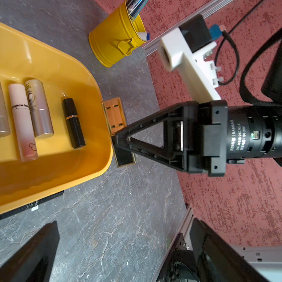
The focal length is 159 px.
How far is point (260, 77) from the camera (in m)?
0.587
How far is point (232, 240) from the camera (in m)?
0.658
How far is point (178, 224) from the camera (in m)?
0.564
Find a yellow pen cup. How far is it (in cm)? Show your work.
Location: (115, 41)
Endpoints: (95, 55), (140, 17)
Size in pixels = √((140 − 95)² + (55 − 17)²) = 59 px
Actual size ≈ 14.8 cm
Depth = focal length × actual size / size in pixels = 159 × 14.8 / 59 = 39.9 cm
